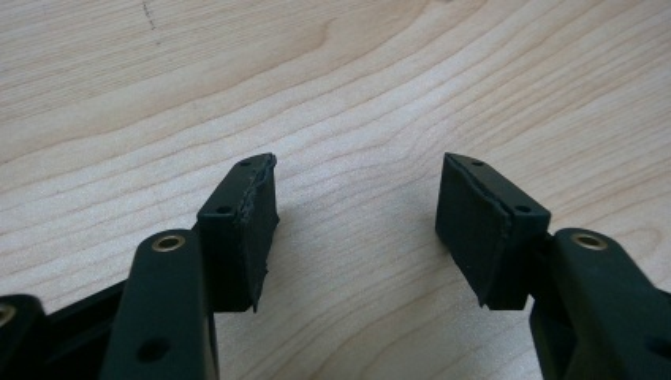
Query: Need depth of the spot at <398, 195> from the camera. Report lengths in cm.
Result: 11.2cm
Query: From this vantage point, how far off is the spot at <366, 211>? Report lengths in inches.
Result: 4.3in
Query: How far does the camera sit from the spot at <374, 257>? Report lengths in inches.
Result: 4.0in
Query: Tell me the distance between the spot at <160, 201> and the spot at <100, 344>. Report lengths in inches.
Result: 2.5in
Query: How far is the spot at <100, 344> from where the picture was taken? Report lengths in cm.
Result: 5.3cm
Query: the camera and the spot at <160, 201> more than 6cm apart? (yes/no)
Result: yes
